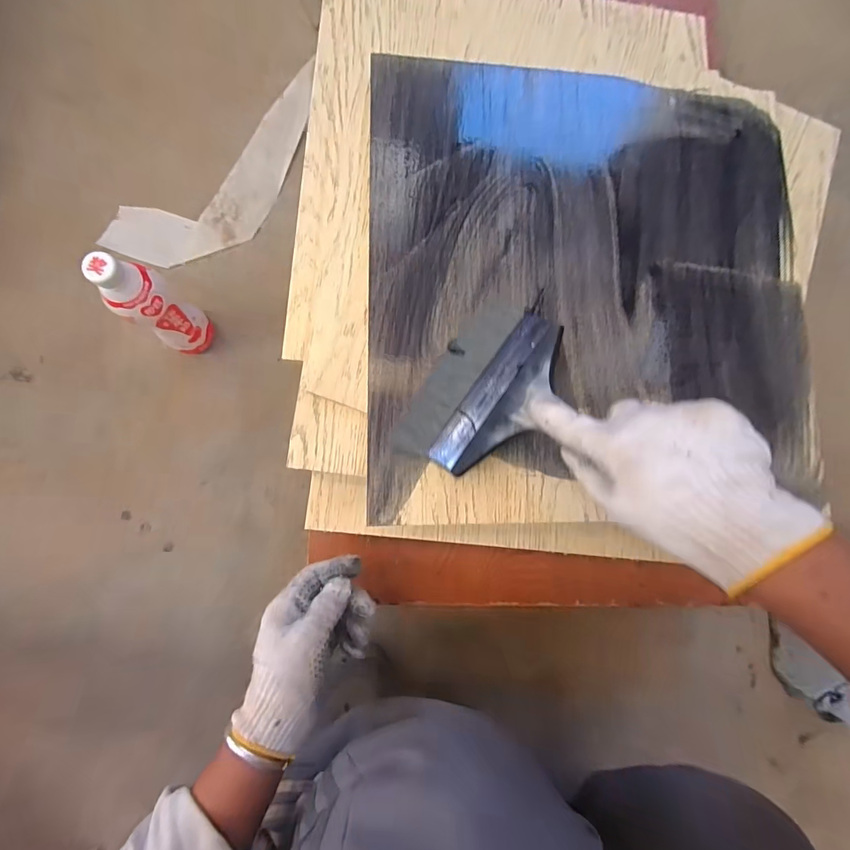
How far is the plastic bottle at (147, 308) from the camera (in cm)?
51.9
